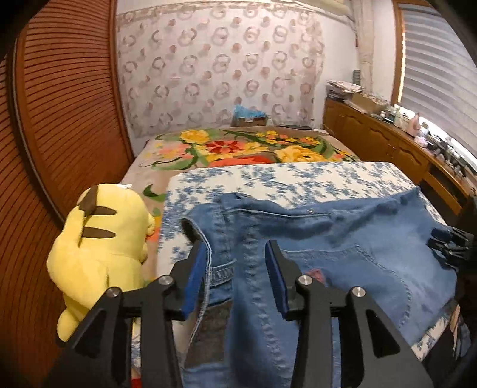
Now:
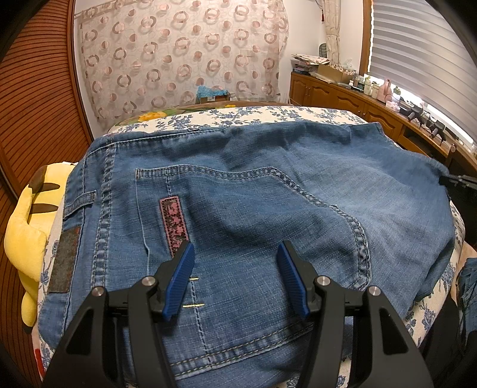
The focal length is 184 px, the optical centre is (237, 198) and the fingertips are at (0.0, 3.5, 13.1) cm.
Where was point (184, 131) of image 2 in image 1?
[304, 211]
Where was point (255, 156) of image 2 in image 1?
[349, 237]
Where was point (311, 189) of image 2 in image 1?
[379, 259]
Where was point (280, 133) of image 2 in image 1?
[362, 218]
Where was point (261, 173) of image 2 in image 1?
[353, 253]
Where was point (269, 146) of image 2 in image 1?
[355, 228]
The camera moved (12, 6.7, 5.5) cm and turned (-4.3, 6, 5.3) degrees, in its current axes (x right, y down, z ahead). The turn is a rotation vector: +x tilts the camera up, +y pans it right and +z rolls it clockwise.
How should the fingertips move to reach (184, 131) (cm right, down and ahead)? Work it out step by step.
Same point in image 1: (304, 211)
Lens distortion: too large to triangulate
Depth by eye ≈ 18.1 cm
Right of the camera ≈ -5.6 cm
Down from the camera ≈ -7.1 cm
From the fingertips = (right, down, depth) - fingertips = (-5.6, -7.1, 18.1) - (0.0, 3.5, 13.1) = (-5.6, -10.6, 5.0) cm
Between the fingers? no
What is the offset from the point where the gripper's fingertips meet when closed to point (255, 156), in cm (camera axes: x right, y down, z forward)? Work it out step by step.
Same point in image 1: (349, 237)
Lens distortion: too large to triangulate
Depth by eye ≈ 18.4 cm
Right of the camera = (x - centre x) * depth / focal length = (255 - 237) * 18.4 / 184 = 1.8 cm
Down from the camera = (y - centre y) * depth / focal length = (156 - 198) * 18.4 / 184 = -4.2 cm
From the fingertips = (right, down, depth) - fingertips = (1.8, -4.2, 18.4) - (0.0, 3.5, 13.1) = (1.8, -7.7, 5.3) cm
Between the fingers? no
